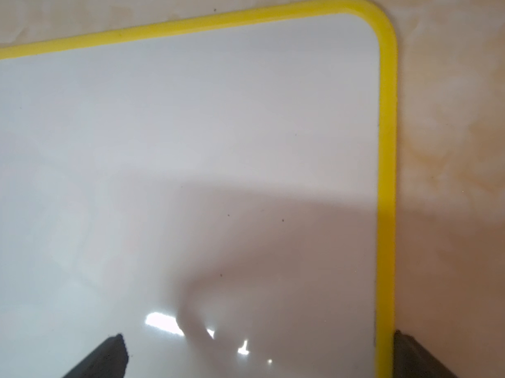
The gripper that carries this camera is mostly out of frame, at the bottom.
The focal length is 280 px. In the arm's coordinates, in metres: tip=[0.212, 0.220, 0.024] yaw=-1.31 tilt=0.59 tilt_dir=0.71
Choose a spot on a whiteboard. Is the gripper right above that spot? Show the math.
Whiteboard: pixel (138, 185)
Going straight down, the gripper lands at: (265, 336)
Error right in the image ≈ -0.059 m
Error up in the image ≈ 0.058 m
Image right, in the arm's axes = (cos(yaw), sin(yaw)) = (cos(-1.31), sin(-1.31)) = (0.258, -0.966)
Image up, in the arm's axes = (-sin(yaw), cos(yaw)) = (0.966, 0.258)
Move = error right * image right + error up * image up = -0.059 * (0.258, -0.966) + 0.058 * (0.966, 0.258) = (0.041, 0.072) m
New position = tip + move = (0.212, 0.220) + (0.041, 0.072) = (0.253, 0.292) m
Length of the move = sqrt(0.041^2 + 0.072^2) = 0.083 m
Lined up (within 0.02 m)? 0.083 >= 0.02, so no
